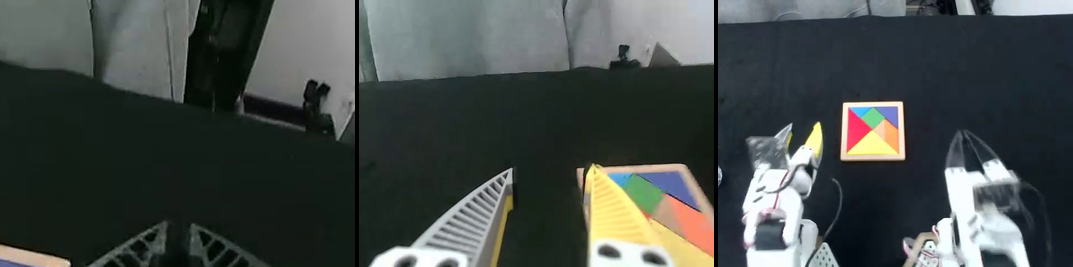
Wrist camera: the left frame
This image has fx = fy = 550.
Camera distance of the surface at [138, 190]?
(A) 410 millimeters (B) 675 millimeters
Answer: A
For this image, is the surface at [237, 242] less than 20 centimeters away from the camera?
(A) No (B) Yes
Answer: A
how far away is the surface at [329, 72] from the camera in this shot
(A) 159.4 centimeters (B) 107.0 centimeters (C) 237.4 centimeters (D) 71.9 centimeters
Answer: A
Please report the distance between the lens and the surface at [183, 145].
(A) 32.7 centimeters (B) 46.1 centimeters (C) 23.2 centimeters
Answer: B
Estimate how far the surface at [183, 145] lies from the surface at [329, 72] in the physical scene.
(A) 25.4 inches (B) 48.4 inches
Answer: B
